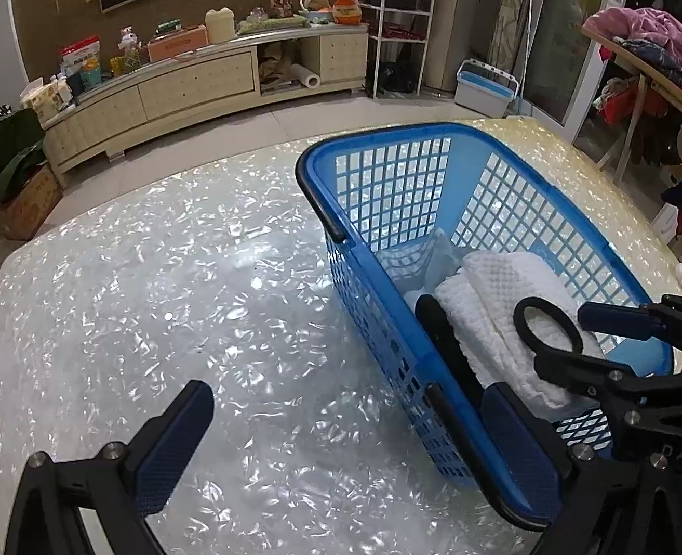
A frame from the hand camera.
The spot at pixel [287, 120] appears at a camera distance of 53.4in.
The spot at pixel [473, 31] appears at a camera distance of 53.8in.
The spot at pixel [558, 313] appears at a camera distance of 6.2in.
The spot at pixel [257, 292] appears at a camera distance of 11.6in.
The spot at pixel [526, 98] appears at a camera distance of 64.2in.
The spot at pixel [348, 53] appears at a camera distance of 53.2in.
